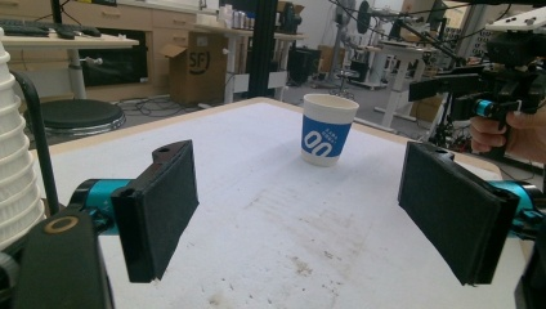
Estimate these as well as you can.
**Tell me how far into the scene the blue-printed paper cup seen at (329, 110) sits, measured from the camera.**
368 mm

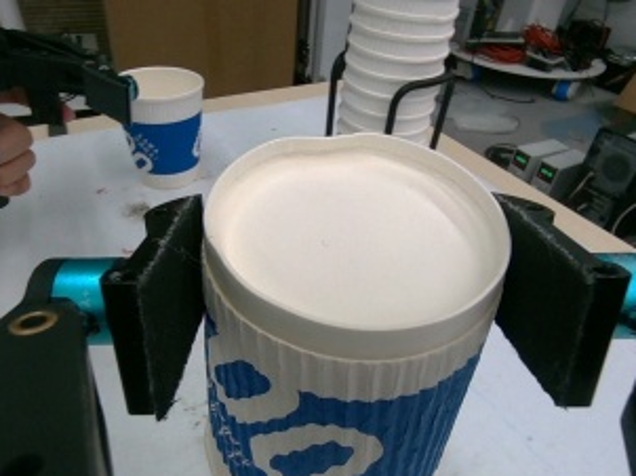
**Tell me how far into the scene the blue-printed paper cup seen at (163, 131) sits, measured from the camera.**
386 mm

